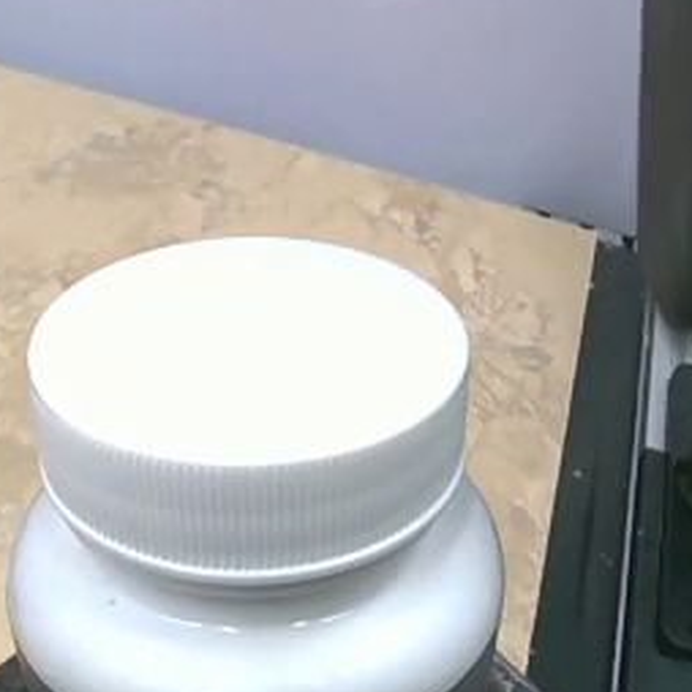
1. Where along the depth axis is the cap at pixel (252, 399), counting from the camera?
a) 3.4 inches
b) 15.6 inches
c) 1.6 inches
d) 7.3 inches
a
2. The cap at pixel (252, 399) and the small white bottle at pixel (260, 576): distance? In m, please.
0.014 metres.
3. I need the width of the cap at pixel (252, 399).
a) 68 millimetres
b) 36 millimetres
b
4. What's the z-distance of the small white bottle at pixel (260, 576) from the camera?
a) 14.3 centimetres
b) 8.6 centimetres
b
